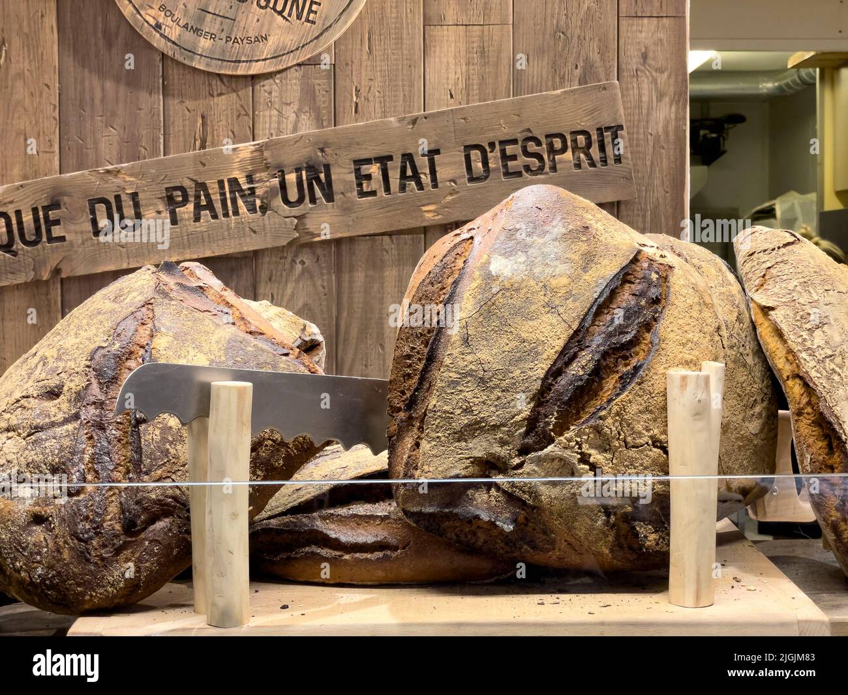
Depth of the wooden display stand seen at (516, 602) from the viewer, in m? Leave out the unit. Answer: 1.11
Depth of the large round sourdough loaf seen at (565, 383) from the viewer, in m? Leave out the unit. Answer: 1.19
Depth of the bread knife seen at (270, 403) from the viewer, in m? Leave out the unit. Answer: 1.18
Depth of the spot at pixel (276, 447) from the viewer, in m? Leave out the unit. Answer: 1.24
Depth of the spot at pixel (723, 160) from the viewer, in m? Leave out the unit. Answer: 1.69
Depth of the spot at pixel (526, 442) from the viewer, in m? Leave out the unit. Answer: 1.19
